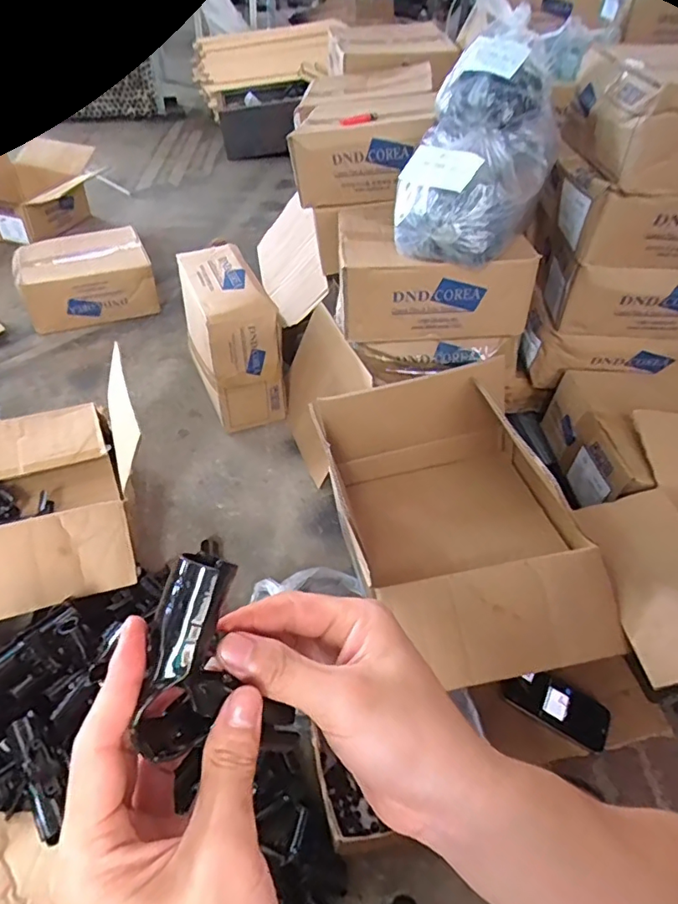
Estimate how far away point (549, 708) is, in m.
0.757
